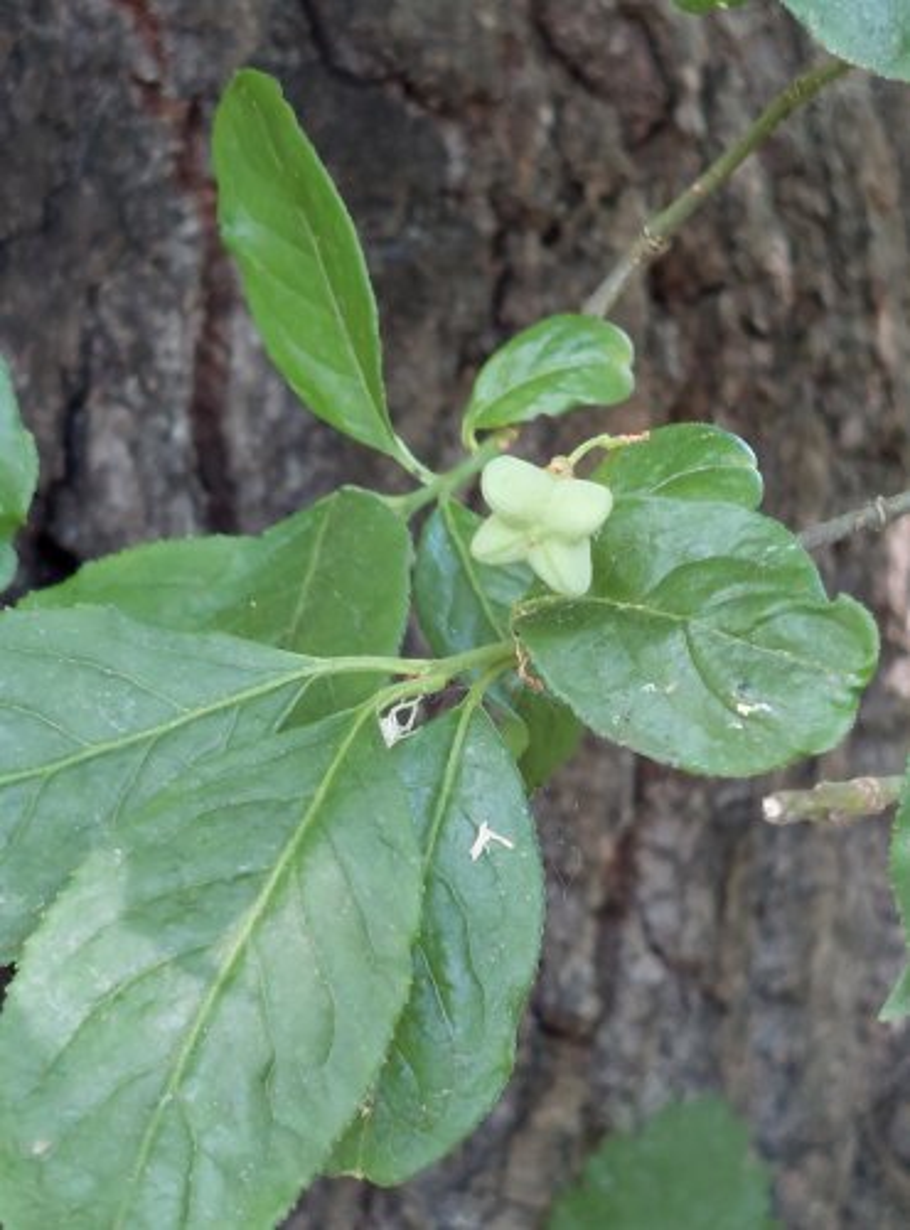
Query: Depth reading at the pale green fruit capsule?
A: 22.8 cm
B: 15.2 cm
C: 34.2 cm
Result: A
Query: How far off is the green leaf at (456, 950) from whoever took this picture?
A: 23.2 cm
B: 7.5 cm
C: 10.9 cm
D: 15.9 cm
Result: A
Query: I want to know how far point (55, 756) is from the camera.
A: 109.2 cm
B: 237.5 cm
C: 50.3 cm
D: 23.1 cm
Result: D
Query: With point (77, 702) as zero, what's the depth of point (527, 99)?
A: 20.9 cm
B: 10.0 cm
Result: B
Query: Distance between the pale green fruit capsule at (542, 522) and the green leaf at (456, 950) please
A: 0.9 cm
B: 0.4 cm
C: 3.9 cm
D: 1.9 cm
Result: C
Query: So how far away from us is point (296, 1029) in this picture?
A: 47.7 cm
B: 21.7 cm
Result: B
